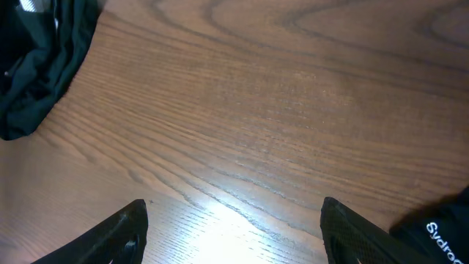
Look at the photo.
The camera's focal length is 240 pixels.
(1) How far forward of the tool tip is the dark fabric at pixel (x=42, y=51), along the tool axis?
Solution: About 31.1 cm.
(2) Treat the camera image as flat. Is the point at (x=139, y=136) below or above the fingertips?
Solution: In the camera image, the point at (x=139, y=136) is above the fingertips.
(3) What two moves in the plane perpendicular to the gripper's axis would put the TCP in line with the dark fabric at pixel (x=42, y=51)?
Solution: To center the dark fabric at pixel (x=42, y=51) on the tool axis, the gripper moves 29.8 cm to the left and 3.1 cm up.
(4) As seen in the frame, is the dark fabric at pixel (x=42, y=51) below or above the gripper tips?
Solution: In the frame, the dark fabric at pixel (x=42, y=51) is above the gripper tips.
